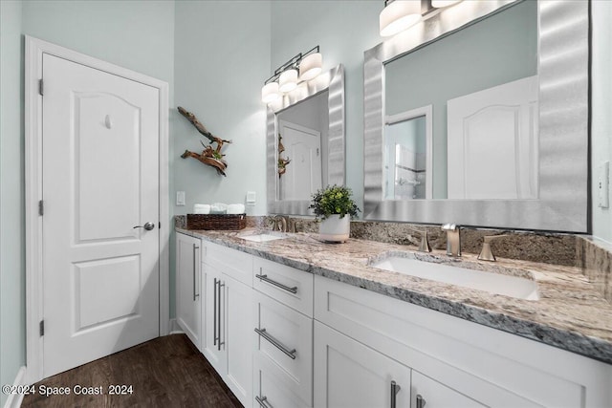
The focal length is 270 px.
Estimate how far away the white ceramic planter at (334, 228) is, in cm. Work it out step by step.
Edges: (318, 228), (350, 228)
Actual size ≈ 16.7 cm
Size in the image = 350 − 318 = 32 px
Distance = focal length × actual size / size in the image = 270 × 16.7 / 32 = 140.9 cm
